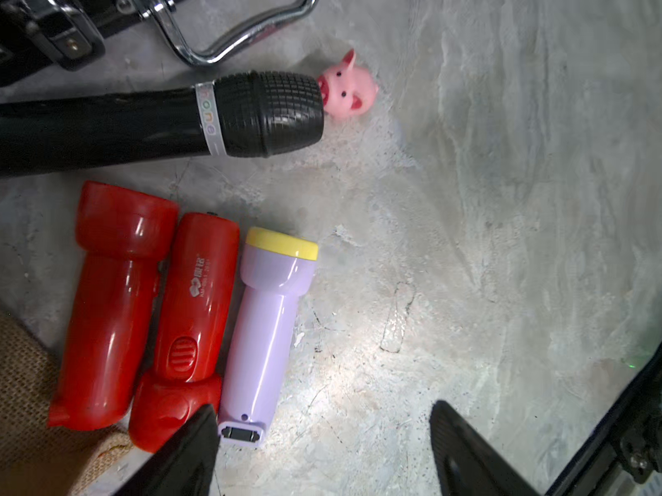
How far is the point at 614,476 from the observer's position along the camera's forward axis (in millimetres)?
305

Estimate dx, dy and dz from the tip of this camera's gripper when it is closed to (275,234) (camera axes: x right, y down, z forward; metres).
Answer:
(-0.030, -0.059, 0.067)

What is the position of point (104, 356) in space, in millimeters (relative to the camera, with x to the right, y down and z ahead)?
(-120, 54, 143)

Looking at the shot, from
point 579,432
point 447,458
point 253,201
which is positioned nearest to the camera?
point 447,458

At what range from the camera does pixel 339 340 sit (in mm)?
213

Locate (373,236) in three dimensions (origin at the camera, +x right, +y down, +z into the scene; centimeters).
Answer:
(3.3, -0.8, 22.0)

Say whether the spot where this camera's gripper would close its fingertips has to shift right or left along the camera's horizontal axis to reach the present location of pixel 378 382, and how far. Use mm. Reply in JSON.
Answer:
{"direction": "right", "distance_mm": 41}

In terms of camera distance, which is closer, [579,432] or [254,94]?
[254,94]

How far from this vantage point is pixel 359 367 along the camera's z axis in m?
0.218

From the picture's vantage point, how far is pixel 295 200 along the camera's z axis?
201 millimetres

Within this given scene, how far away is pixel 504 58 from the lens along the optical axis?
9.97 inches

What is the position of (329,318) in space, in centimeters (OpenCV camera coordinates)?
(-0.2, 5.1, 21.1)

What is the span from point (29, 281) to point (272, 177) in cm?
15.3

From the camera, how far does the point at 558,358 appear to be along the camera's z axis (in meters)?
0.281

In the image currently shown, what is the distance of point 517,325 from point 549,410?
0.094m

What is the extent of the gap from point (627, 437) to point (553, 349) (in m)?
0.132

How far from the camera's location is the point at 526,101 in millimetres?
262

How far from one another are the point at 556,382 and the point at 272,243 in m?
0.313

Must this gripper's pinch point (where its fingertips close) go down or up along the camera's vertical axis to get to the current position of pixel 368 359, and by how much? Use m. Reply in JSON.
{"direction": "down", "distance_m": 0.031}

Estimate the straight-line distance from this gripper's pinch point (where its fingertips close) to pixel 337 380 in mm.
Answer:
127

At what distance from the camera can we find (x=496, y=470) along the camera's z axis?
6.4cm

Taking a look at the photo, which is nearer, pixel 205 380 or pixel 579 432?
pixel 205 380

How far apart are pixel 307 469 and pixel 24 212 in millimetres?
243

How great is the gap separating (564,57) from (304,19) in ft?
0.831

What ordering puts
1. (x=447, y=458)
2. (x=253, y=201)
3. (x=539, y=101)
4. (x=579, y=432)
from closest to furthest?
(x=447, y=458) → (x=253, y=201) → (x=539, y=101) → (x=579, y=432)

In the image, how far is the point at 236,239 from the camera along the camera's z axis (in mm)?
167

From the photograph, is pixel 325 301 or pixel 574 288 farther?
pixel 574 288
